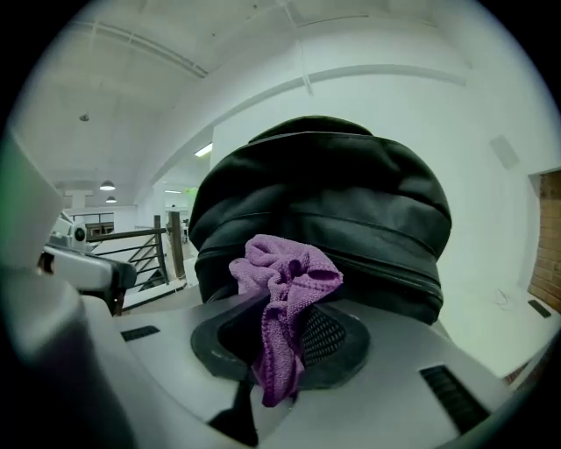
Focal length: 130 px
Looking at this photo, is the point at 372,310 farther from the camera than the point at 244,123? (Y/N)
N
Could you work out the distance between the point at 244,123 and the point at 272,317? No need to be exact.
130cm
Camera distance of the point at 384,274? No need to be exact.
7cm
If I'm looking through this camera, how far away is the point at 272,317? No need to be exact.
9cm
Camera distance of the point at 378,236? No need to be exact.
8cm
